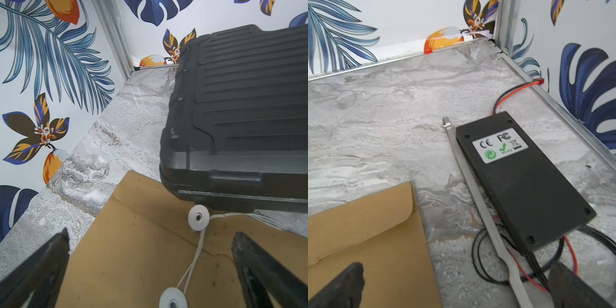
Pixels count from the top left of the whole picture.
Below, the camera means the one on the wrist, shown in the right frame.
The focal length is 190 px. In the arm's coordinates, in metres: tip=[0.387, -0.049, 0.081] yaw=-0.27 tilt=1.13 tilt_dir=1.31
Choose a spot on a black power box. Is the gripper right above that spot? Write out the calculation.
Black power box: at (522, 178)
Where the gripper would land: (460, 293)
Error right in the picture ≈ 0.061 m
Error up in the picture ≈ 0.086 m
Picture right, in the arm's axes = (cos(yaw), sin(yaw)) = (cos(-0.27), sin(-0.27)) = (0.964, -0.267)
Picture up, in the arm's axes = (-sin(yaw), cos(yaw)) = (0.267, 0.964)
Move = error right × picture right + error up × picture up = 0.061 × (0.964, -0.267) + 0.086 × (0.267, 0.964) = (0.082, 0.067) m
New position = tip + move = (0.387, -0.049) + (0.082, 0.067) = (0.469, 0.018) m
Length of the move = √(0.082² + 0.067²) = 0.106 m
Lined up (within 0.02 m)? 0.106 ≥ 0.02, so no
